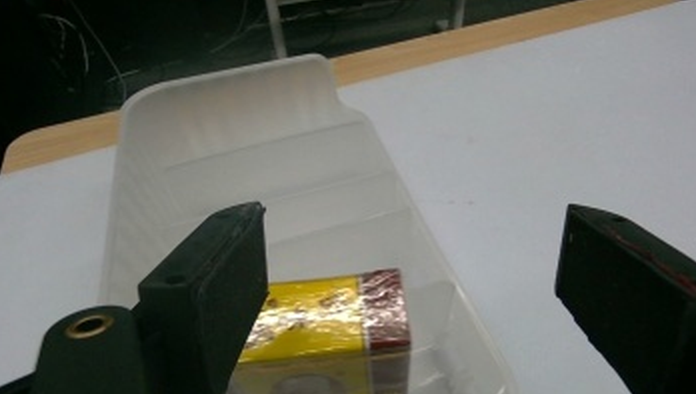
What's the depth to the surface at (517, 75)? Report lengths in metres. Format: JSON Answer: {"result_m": 0.414}
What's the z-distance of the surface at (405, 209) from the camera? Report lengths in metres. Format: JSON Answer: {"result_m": 0.222}
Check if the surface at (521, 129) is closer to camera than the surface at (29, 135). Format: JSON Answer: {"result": true}
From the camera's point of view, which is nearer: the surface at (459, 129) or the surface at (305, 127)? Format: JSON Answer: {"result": "surface at (305, 127)"}
